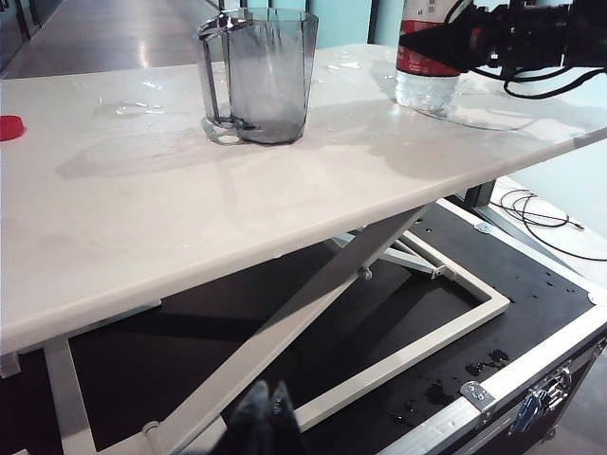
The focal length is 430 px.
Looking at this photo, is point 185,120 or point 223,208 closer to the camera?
point 223,208

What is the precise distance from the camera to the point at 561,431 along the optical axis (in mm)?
890

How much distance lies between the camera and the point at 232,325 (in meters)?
0.631

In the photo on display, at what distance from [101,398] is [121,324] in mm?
122

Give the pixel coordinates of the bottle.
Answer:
(427,90)

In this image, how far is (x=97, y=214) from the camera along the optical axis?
0.932ft

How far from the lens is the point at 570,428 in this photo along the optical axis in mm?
900

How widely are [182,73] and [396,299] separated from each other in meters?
0.460

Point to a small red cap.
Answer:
(8, 126)

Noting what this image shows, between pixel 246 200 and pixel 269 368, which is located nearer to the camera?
pixel 246 200

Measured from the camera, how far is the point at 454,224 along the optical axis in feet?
2.932

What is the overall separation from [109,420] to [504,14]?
605mm

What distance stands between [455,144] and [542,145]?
0.290ft

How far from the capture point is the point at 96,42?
3638mm

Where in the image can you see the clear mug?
[266, 77]

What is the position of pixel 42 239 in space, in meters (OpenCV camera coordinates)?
(-0.161, 0.006, 0.259)

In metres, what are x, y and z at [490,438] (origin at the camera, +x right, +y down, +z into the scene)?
(0.245, 0.287, 0.592)

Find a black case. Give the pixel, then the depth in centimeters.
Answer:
(531,380), 58.4 centimeters

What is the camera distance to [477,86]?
23.57 inches

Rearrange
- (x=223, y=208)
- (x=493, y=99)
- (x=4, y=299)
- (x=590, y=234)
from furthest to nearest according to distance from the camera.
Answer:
(x=590, y=234) > (x=493, y=99) > (x=223, y=208) > (x=4, y=299)

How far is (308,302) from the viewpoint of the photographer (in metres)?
0.482
